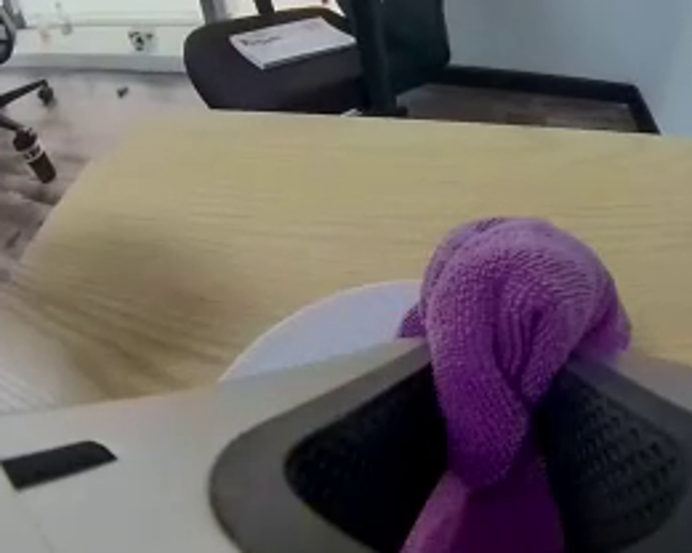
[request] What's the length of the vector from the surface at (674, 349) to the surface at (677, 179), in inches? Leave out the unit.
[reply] 4.4
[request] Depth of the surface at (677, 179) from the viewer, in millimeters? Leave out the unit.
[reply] 173
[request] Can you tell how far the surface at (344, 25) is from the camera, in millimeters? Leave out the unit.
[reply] 1004
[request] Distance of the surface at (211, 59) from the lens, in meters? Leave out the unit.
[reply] 0.911
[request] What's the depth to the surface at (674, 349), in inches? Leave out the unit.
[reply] 5.3
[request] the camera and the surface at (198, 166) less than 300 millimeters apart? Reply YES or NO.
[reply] YES.
